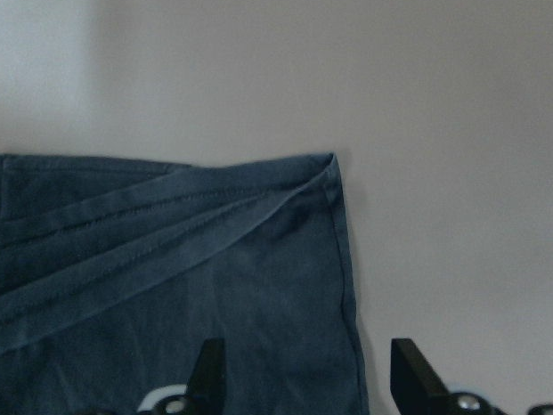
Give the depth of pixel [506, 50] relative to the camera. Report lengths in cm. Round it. About 28cm.
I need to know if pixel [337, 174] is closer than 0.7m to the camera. Yes.
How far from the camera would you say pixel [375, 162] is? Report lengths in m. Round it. About 0.27m.
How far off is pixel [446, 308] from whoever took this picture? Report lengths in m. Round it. About 0.25m.
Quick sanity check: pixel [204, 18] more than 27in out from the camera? No.
